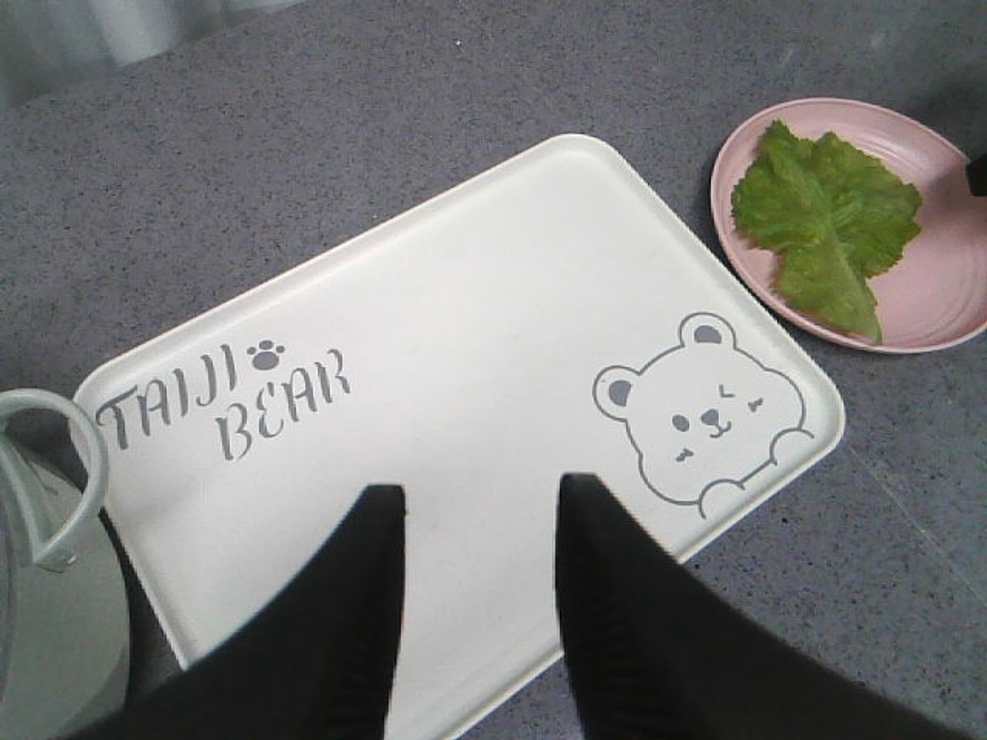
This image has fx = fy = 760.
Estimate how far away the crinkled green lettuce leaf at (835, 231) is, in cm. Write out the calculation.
Actual size ≈ 10.9 cm
Edges: (739, 183), (895, 261)
Size in the image = sqrt((895 - 739)^2 + (261 - 183)^2) = 174 px
Distance = focal length * actual size / size in the image = 760 * 10.9 / 174 = 47.6 cm
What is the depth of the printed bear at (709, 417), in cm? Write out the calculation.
Actual size ≈ 8.5 cm
Edges: (663, 353), (752, 477)
Size in the image = sqrt((752 - 663)^2 + (477 - 353)^2) = 153 px
Distance = focal length * actual size / size in the image = 760 * 8.5 / 153 = 42.2 cm
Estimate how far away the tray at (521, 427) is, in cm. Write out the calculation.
Actual size ≈ 37.3 cm
Edges: (156, 612), (761, 307)
Size in the image = sqrt((761 - 156)^2 + (612 - 307)^2) = 678 px
Distance = focal length * actual size / size in the image = 760 * 37.3 / 678 = 41.8 cm
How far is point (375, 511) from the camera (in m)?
0.102
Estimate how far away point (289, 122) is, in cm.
52.0
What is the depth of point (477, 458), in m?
0.418
